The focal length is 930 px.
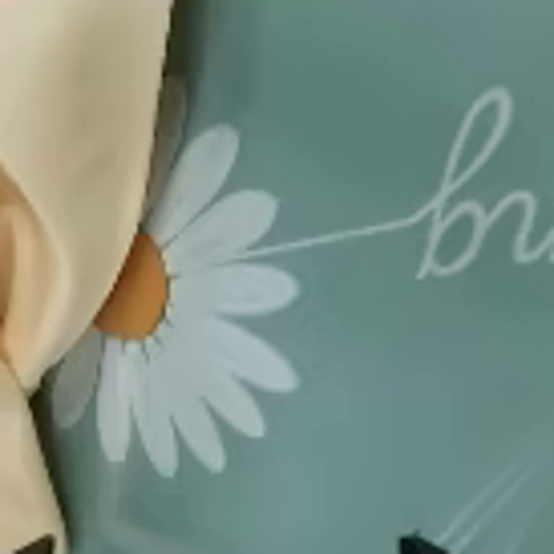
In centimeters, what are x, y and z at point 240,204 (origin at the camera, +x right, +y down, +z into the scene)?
(-1.0, -1.9, 24.4)

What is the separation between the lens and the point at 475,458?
0.733 feet

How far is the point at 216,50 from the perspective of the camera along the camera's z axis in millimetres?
237

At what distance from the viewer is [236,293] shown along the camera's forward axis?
0.251m

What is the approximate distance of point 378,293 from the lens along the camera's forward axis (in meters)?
0.228

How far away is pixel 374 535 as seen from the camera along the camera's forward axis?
9.67 inches

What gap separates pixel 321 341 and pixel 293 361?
0.011 m

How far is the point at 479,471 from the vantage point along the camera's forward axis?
224 mm

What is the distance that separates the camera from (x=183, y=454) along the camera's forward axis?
27.7 cm

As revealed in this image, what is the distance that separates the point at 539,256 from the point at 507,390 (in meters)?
0.032

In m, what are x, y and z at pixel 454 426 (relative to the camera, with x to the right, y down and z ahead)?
(0.043, 0.036, 0.224)

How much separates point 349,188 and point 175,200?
5.3 cm

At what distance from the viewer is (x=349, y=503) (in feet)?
0.812

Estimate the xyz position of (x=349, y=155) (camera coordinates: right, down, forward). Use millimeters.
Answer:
(17, -28, 223)

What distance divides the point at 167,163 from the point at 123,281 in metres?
0.040

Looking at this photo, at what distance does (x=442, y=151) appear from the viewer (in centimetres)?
21.1

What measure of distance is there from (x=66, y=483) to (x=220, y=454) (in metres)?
0.071

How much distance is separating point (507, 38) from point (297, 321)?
0.279 ft
